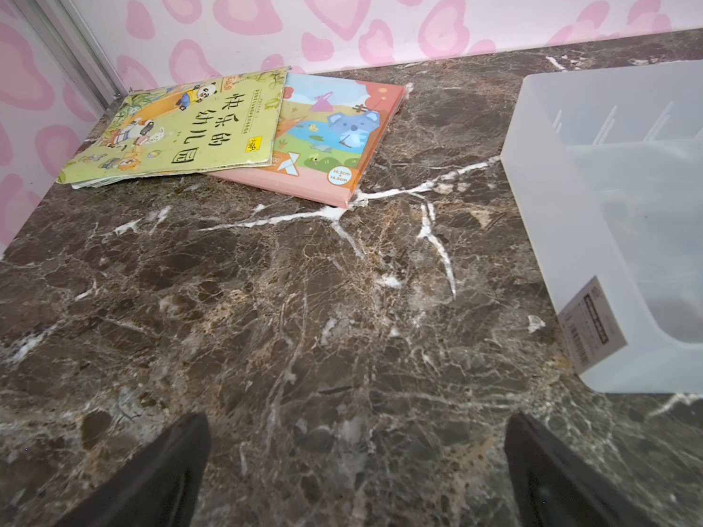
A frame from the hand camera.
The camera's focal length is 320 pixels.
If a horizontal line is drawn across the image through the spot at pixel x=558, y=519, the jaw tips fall above it.
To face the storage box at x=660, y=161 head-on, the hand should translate 21 cm right and 4 cm up.
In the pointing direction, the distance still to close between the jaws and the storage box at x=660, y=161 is 16 cm.
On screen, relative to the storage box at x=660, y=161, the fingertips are lower.
